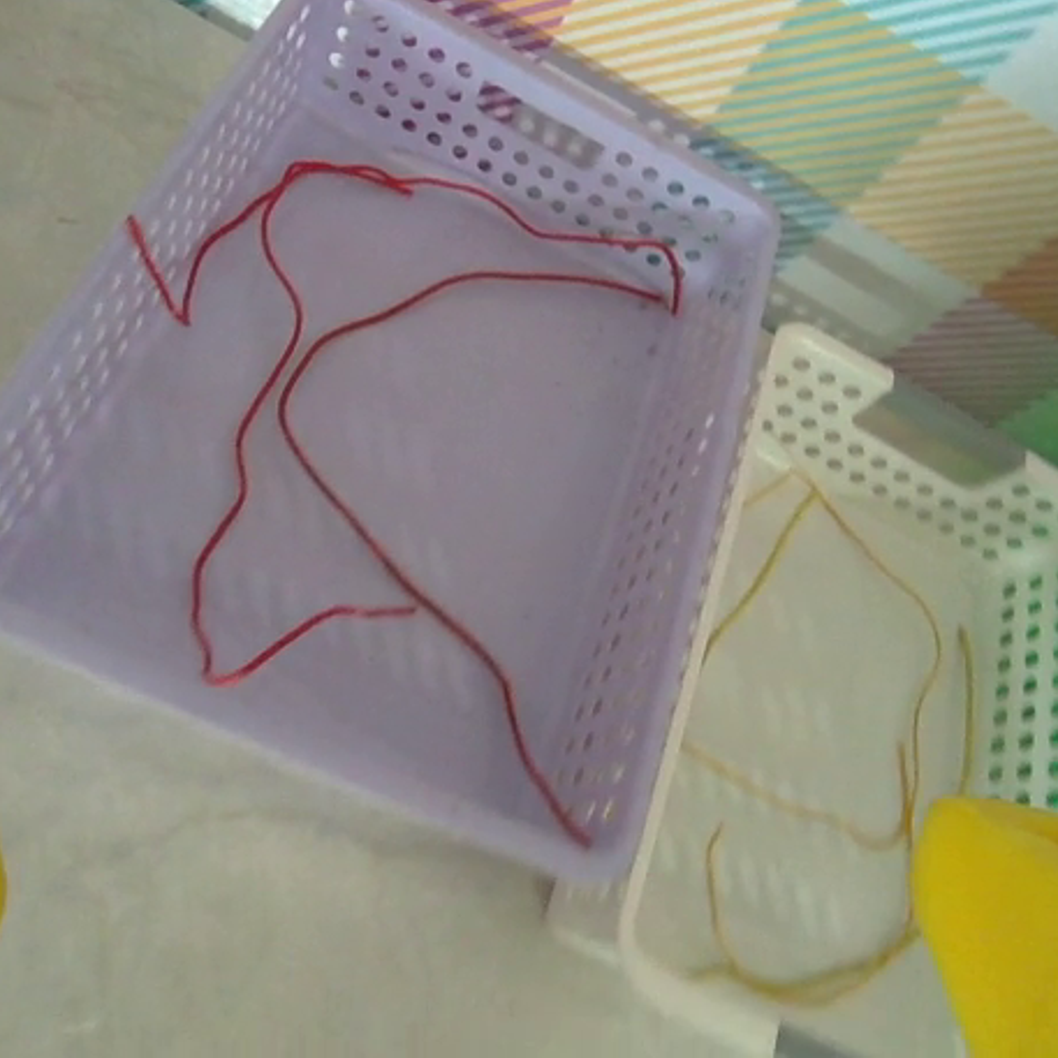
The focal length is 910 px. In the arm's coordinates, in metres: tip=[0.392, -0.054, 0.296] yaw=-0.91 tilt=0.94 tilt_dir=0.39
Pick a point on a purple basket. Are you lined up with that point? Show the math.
Purple basket: at (70, 443)
Where the gripper would land if lowered vertically: (187, 905)
Gap right in the image ~ -0.067 m
Gap up in the image ~ 0.168 m
Image right, in the arm's axes = (cos(yaw), sin(yaw)) = (cos(-0.91), sin(-0.91)) = (0.614, -0.790)
Image up, in the arm's axes = (-sin(yaw), cos(yaw)) = (0.790, 0.614)
Move = gap right * image right + gap up * image up = -0.067 * (0.614, -0.790) + 0.168 * (0.790, 0.614) = (0.092, 0.156) m
Target = tip + move = (0.392, -0.054) + (0.092, 0.156) = (0.484, 0.102) m
Distance to move = sqrt(0.092**2 + 0.156**2) = 0.181 m
Lined up (within 0.02 m)? 0.181 >= 0.02, so no
